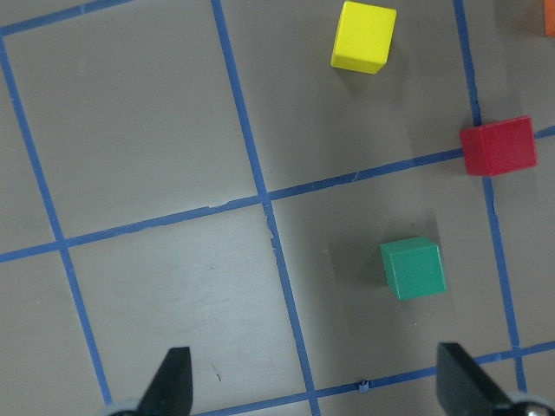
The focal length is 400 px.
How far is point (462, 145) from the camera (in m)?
0.439
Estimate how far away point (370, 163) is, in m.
0.446
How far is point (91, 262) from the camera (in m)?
0.469
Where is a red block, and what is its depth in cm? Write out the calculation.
Location: (499, 147)
Edge pixels: (494, 123), (504, 172)
Size in the image = sqrt((504 - 494)^2 + (172 - 123)^2) = 50 px
Physical size: about 5.0 cm
Depth = focal length * physical size / size in the image = 400 * 5.0 / 50 = 40.0 cm
